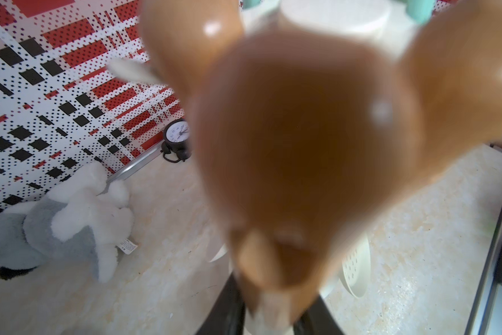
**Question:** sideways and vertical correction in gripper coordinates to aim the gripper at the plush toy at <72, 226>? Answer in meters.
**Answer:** In the gripper's own frame, pointing the fingers straight at the plush toy at <72, 226> calls for a shift of 0.322 m left and 0.142 m down.

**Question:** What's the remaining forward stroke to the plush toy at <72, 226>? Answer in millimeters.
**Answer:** The plush toy at <72, 226> is 175 mm ahead.

